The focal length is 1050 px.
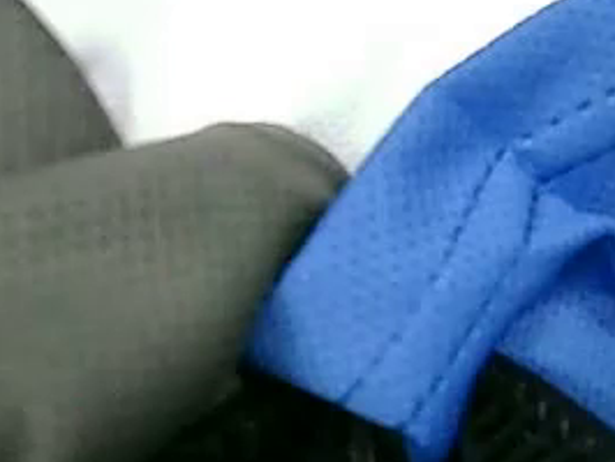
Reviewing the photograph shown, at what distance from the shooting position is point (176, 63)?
133mm

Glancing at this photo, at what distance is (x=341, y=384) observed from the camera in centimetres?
11.7

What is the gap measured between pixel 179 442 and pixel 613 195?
0.057m

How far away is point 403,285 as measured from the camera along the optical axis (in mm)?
118

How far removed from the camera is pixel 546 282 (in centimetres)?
12.5

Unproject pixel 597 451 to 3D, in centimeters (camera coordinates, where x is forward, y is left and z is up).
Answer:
(10.4, -2.9, -2.2)

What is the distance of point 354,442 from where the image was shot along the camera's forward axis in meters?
0.120

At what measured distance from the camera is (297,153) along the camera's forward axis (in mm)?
130

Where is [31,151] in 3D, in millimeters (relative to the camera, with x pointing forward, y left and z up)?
(124, 31, 9)

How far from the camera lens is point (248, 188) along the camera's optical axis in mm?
118

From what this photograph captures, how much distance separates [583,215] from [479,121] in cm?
1.8

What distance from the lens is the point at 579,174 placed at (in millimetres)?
123

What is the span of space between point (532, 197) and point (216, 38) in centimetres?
4.4

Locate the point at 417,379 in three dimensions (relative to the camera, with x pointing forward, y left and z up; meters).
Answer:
(0.117, -0.012, -0.017)

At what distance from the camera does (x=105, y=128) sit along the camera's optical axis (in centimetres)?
13.0

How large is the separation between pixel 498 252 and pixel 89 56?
55 mm
